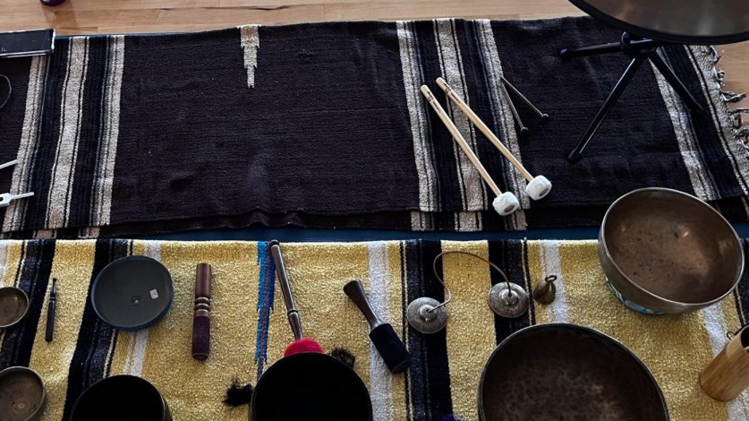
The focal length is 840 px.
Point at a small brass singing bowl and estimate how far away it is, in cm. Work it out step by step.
Pixel: (668, 252)
Edge pixels: (599, 229), (741, 274)
Span in the image = sqrt((741 - 599)^2 + (274 - 229)^2) = 149 px
Actual span ≈ 24.7 cm
Distance from the camera = focal length * actual span / span in the image = 840 * 24.7 / 149 = 139.2 cm
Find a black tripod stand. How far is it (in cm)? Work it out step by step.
Pixel: (625, 76)
Edge pixels: (566, 157), (665, 43)
Span in the image = sqrt((665 - 566)^2 + (157 - 43)^2) = 151 px
Actual span ≈ 27.2 cm
Distance from the camera = focal length * actual span / span in the image = 840 * 27.2 / 151 = 151.3 cm
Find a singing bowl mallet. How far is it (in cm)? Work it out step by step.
Pixel: (500, 196)
Edge pixels: (421, 85), (512, 212)
Span in the image = sqrt((512 - 421)^2 + (212 - 85)^2) = 156 px
Actual span ≈ 27.9 cm
Distance from the camera = focal length * actual span / span in the image = 840 * 27.9 / 156 = 150.2 cm
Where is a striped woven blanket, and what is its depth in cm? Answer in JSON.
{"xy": [266, 130], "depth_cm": 169.5}
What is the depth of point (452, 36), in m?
1.82
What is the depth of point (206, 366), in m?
1.36
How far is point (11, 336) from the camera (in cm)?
139.9
